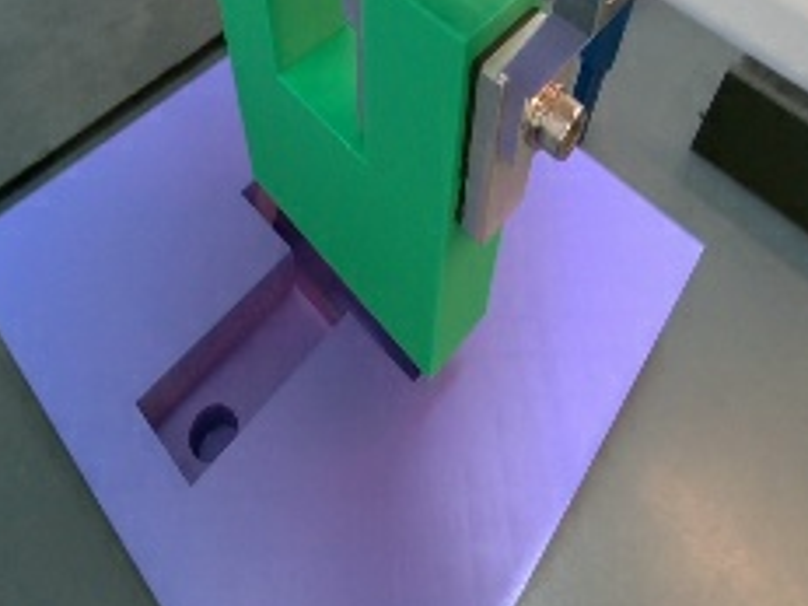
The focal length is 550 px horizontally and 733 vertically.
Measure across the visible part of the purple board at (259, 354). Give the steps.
Actual span ≈ 24.3 cm
Edge pixels: (1, 218), (561, 513)
Span in pixels = sqrt((561 - 1)^2 + (513 - 218)^2) = 633 px
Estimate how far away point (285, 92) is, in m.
0.174
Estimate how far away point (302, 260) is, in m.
0.250
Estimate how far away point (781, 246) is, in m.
0.325
